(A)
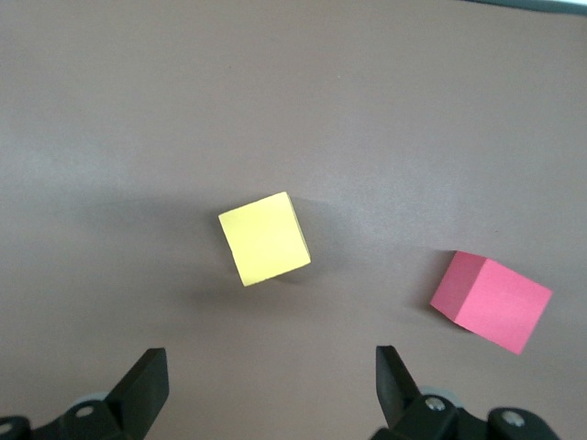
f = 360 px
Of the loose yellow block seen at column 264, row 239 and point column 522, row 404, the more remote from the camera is point column 522, row 404.
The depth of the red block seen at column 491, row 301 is 11.2 inches.
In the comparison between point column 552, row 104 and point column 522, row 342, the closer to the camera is point column 522, row 342.
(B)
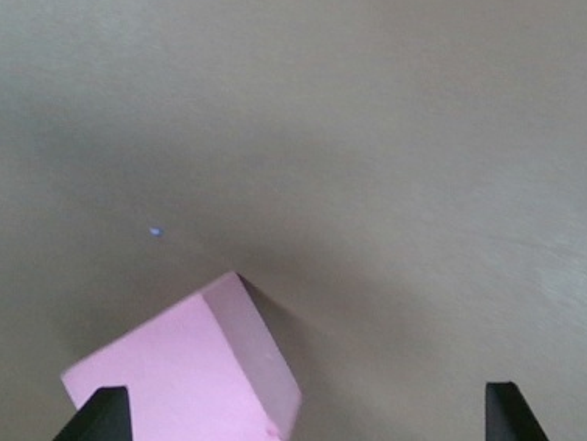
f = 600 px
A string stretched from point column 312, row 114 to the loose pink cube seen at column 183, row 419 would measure 5.4 inches.
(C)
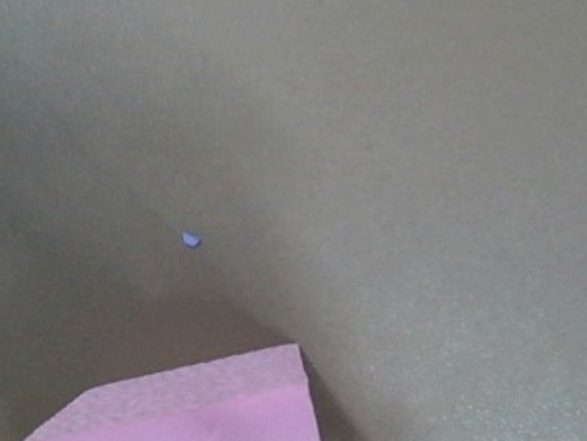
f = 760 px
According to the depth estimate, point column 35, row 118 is 8.2 inches from the camera.
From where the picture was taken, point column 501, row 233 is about 8.3 inches away.
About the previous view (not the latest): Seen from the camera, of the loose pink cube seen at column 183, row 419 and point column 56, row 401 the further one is point column 56, row 401.
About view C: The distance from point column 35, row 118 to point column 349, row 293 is 3.9 inches.
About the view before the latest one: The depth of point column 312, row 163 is 10.8 inches.
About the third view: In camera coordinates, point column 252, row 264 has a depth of 8.2 inches.
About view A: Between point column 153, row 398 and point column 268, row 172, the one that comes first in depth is point column 153, row 398.
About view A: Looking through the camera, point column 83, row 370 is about 13.9 inches away.
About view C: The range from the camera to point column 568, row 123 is 8.4 inches.
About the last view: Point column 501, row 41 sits 8.4 inches from the camera.
